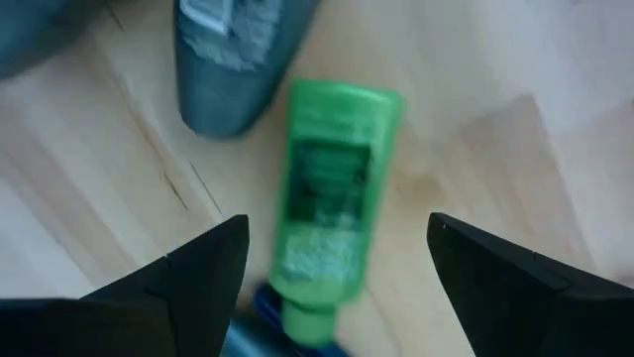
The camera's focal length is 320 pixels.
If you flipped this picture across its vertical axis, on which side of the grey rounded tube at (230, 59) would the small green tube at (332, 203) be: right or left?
Left.
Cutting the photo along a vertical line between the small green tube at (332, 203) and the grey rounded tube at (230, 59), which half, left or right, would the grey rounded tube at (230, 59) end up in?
Left.
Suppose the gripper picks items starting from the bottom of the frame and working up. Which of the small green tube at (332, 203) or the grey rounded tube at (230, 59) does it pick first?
The small green tube.
